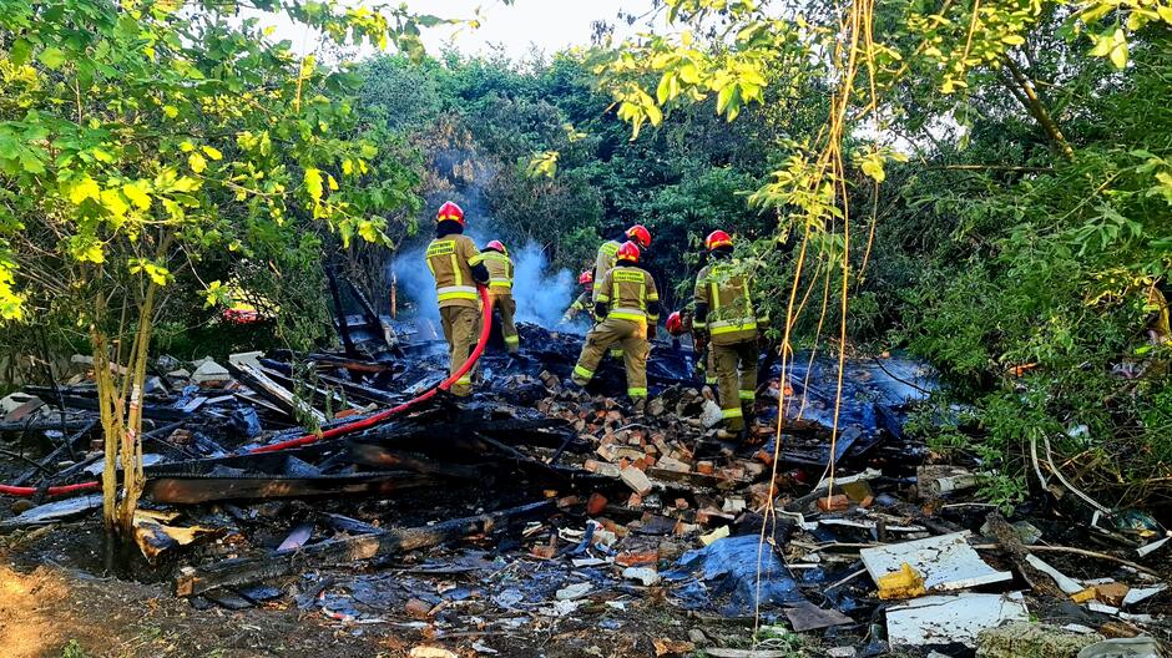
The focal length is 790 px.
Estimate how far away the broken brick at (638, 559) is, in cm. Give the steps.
Endpoints: (614, 559), (658, 557)
True size ≈ 33.8 cm
Size in the image = √((658 − 614)² + (559 − 557)²) = 44 px
Depth = focal length × true size / size in the image = 790 × 33.8 / 44 = 606.9 cm
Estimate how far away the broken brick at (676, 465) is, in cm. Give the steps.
Endpoints: (657, 462), (690, 468)
True size ≈ 34.8 cm
Size in the image = √((690 − 657)² + (468 − 462)²) = 34 px
Depth = focal length × true size / size in the image = 790 × 34.8 / 34 = 808.6 cm
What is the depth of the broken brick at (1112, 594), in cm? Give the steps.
Endpoints: (1093, 587), (1128, 592)
True size ≈ 21.0 cm
Size in the image = √((1128 − 1093)² + (592 − 587)²) = 35 px
Depth = focal length × true size / size in the image = 790 × 21.0 / 35 = 474.0 cm
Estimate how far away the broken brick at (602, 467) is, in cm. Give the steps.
Endpoints: (583, 464), (621, 471)
True size ≈ 37.2 cm
Size in the image = √((621 − 583)² + (471 − 464)²) = 39 px
Depth = focal length × true size / size in the image = 790 × 37.2 / 39 = 753.5 cm
